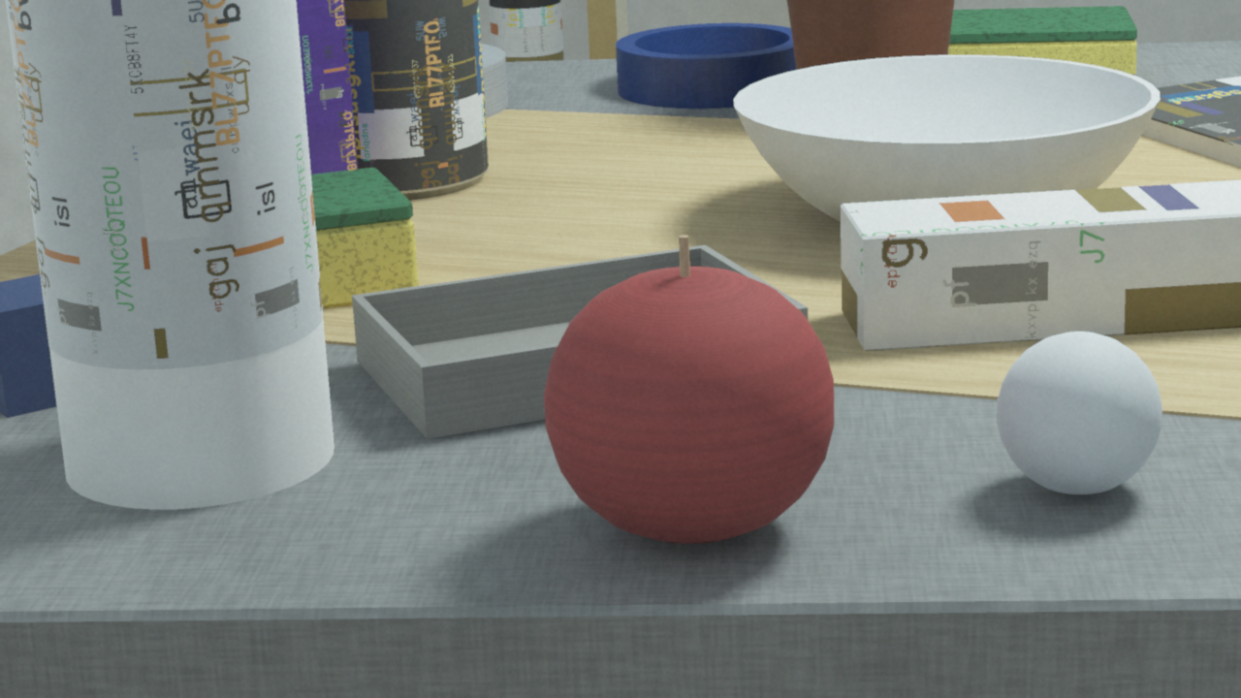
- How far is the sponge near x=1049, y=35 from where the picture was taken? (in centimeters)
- Approximately 110.3 cm
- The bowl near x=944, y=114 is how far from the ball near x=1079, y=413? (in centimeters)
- Approximately 36.2 cm
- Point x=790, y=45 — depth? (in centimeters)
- Approximately 109.6 cm
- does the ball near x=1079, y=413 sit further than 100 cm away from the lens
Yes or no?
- No
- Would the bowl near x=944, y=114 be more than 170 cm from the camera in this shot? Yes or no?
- No
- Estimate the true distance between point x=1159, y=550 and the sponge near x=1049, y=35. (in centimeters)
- Approximately 57.9 cm
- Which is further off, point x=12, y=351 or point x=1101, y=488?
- Point x=12, y=351
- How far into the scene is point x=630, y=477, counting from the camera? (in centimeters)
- Approximately 55.2 cm
